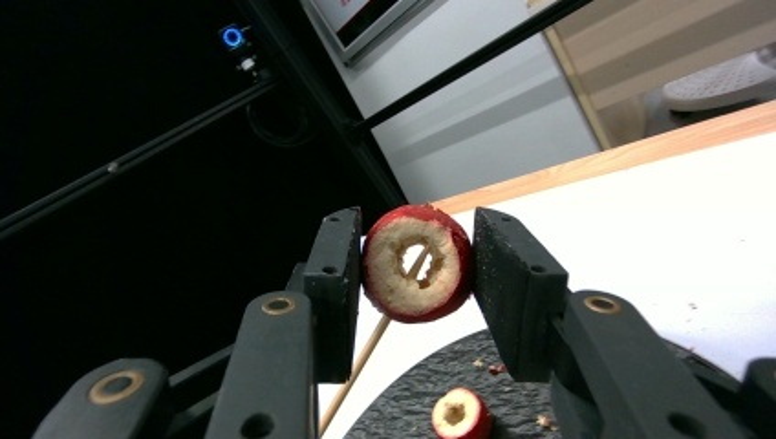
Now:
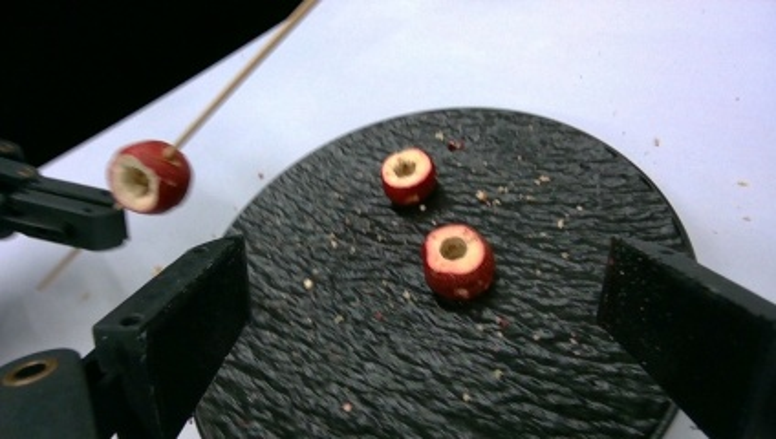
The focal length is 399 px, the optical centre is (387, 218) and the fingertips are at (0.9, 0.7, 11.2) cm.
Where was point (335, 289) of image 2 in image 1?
out of view
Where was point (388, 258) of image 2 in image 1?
out of view
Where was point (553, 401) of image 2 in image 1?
out of view
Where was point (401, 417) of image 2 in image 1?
out of view
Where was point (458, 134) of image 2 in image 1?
[495, 356]
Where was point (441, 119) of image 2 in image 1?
[475, 343]
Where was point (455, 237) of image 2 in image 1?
out of view
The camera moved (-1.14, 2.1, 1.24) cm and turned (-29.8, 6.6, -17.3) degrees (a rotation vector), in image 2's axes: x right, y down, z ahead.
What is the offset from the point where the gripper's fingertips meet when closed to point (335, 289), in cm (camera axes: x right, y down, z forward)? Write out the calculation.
In image 1: out of view, so can't triangulate
Depth by eye ~ 18.6 cm
Right of the camera = (x - centre x) * depth / focal length = (335 - 387) * 18.6 / 399 = -2.4 cm
Down from the camera = (y - centre y) * depth / focal length = (289 - 218) * 18.6 / 399 = 3.3 cm
Offset = (right, down, depth) - fingertips = (-2.4, 3.3, 18.6) - (0.9, 0.7, 11.2) = (-3.3, 2.6, 7.4) cm
Between the fingers? no
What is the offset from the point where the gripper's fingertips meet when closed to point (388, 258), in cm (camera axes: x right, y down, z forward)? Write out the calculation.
In image 1: out of view, so can't triangulate
Depth by eye ~ 19.1 cm
Right of the camera = (x - centre x) * depth / focal length = (388 - 387) * 19.1 / 399 = 0.0 cm
Down from the camera = (y - centre y) * depth / focal length = (258 - 218) * 19.1 / 399 = 1.9 cm
Offset = (right, down, depth) - fingertips = (0.0, 1.9, 19.1) - (0.9, 0.7, 11.2) = (-0.9, 1.2, 7.9) cm
Between the fingers? no
